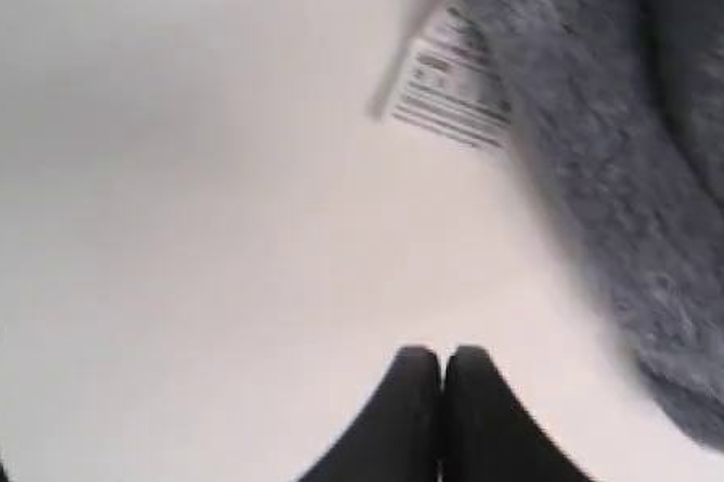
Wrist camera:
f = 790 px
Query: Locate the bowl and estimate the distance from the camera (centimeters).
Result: I'd need a view that shows the bowl, and this one doesn't.
